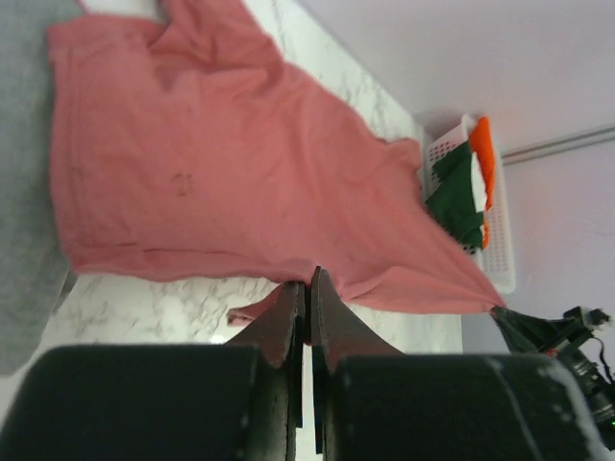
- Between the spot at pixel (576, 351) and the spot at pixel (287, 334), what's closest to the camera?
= spot at pixel (287, 334)
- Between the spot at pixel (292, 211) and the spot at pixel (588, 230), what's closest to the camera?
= spot at pixel (292, 211)
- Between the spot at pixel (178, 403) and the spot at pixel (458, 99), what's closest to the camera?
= spot at pixel (178, 403)
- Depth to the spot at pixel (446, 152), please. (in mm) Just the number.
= 758
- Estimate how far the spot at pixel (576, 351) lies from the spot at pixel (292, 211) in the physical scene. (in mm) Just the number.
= 445
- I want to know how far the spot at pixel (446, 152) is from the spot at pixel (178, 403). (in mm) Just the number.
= 799
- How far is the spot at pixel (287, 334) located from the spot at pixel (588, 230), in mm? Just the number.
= 922
